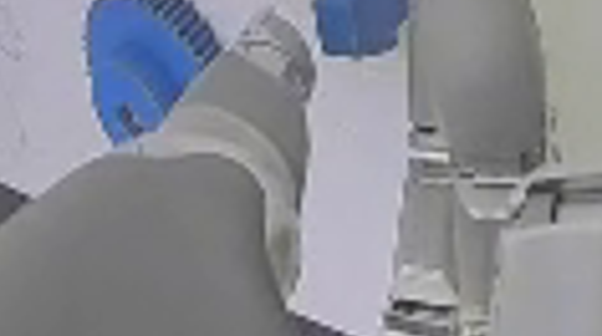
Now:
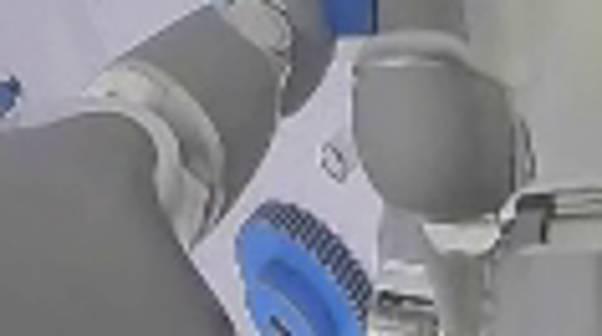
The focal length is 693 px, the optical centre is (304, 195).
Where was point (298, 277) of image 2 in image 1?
[151, 56]
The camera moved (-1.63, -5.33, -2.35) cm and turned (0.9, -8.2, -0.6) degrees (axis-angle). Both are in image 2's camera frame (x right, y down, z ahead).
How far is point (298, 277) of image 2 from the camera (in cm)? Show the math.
Same point in image 1: (151, 56)
Lens distortion: too large to triangulate
Depth by eye ~ 22.6 cm
